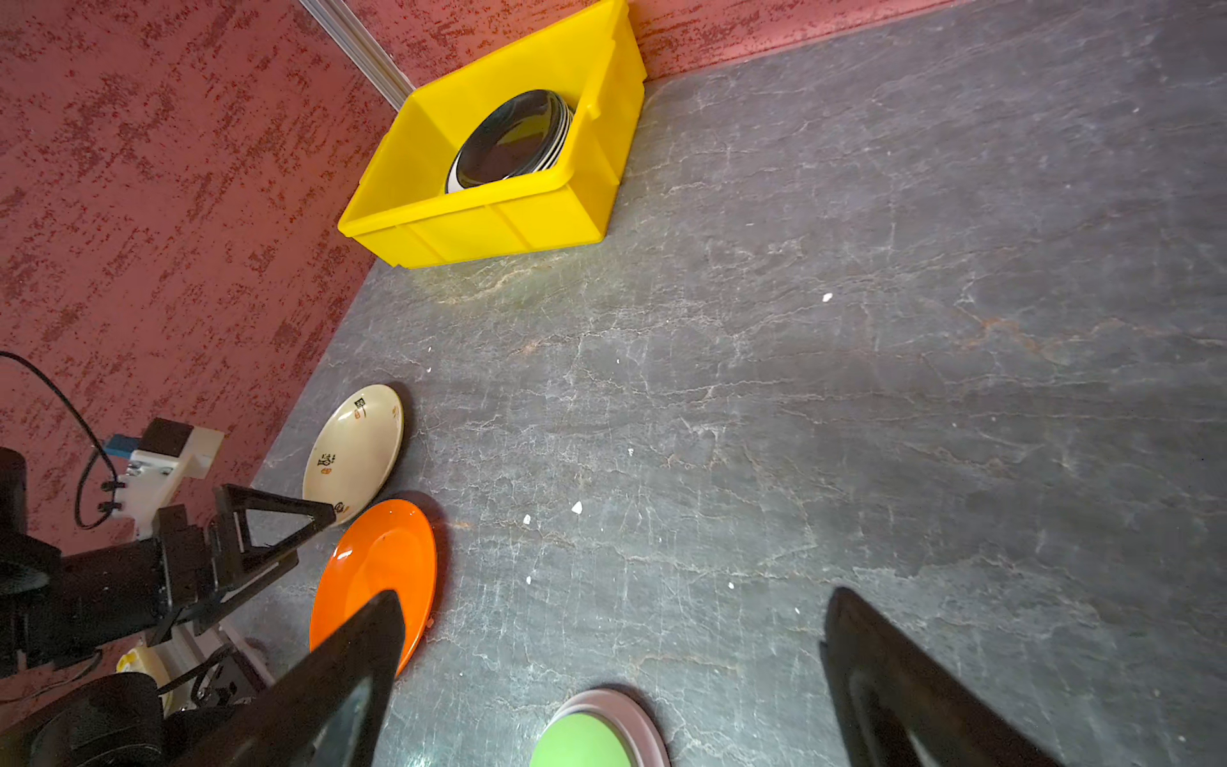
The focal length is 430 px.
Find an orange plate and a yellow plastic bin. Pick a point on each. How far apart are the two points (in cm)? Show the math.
Orange plate: pixel (385, 550), depth ≈ 40.3 cm
Yellow plastic bin: pixel (547, 209), depth ≈ 41.9 cm
Offset across the image ≈ 33.9 cm
Depth offset = 41.9 - 40.3 = 1.6 cm
Distance = sqrt(offset across the image^2 + depth offset^2) = sqrt(33.9^2 + 1.6^2) = 33.9 cm
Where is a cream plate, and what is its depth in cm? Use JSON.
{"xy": [355, 449], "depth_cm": 50.0}
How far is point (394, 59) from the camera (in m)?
0.690
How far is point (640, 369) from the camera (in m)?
0.367
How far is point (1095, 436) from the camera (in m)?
0.221
